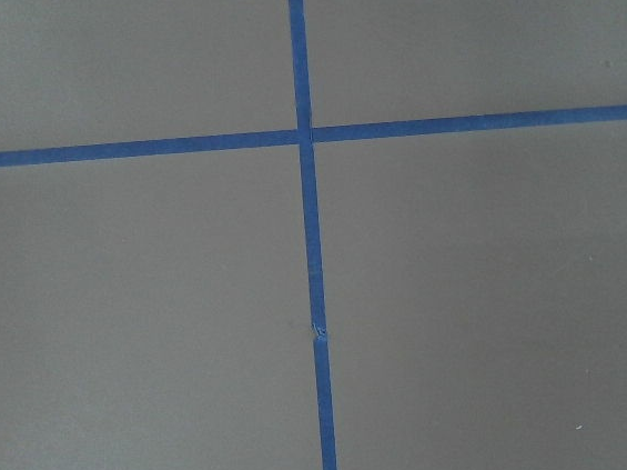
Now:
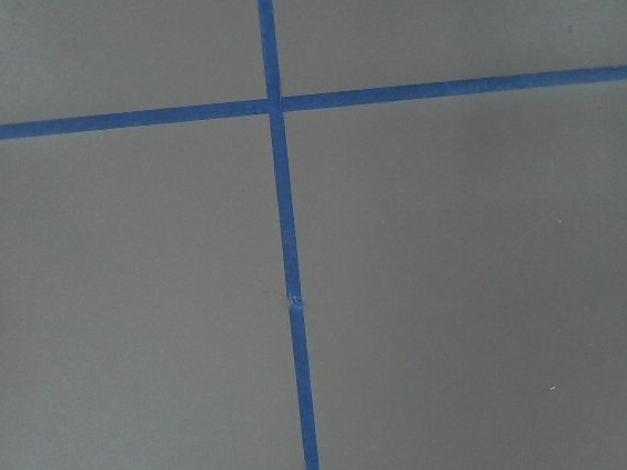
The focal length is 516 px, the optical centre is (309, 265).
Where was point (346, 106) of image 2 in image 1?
[377, 138]
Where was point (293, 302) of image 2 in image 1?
[318, 334]
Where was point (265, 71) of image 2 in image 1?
[296, 102]
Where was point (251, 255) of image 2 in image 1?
[277, 284]
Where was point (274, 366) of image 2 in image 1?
[297, 396]
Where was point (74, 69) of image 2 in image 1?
[106, 96]
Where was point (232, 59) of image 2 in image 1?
[263, 89]
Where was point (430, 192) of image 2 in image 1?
[459, 226]
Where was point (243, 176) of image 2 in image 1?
[271, 205]
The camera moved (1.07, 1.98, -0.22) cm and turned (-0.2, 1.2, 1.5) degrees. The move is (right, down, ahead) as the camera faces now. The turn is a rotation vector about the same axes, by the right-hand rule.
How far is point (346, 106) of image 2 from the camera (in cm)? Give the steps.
In image 1: (377, 138)
Lens distortion: small
Corrected for the turn = (377, 138) rotated by (0.2, -1.2, -1.5) degrees = (363, 135)
Shift in y = 135 - 106 = 29 px
Pixels from centre = 135 - 265 = -130 px
Depth = (focal length · move down - pixels from centre · move ahead) / shift = (516 · 1.98 - (-130) · (-0.22)) / 29 = (1021.68 - 28.6) / 29 = 993.08 / 29 = 34.2 cm
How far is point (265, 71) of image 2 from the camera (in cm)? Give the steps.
In image 1: (296, 102)
Lens distortion: small
Corrected for the turn = (296, 102) rotated by (0.2, -1.2, -1.5) degrees = (281, 100)
Shift in y = 100 - 71 = 29 px
Pixels from centre = 100 - 265 = -165 px
Depth = (focal length · move down - pixels from centre · move ahead) / shift = (516 · 1.98 - (-165) · (-0.22)) / 29 = (1021.68 - 36.3) / 29 = 985.38 / 29 = 34.0 cm
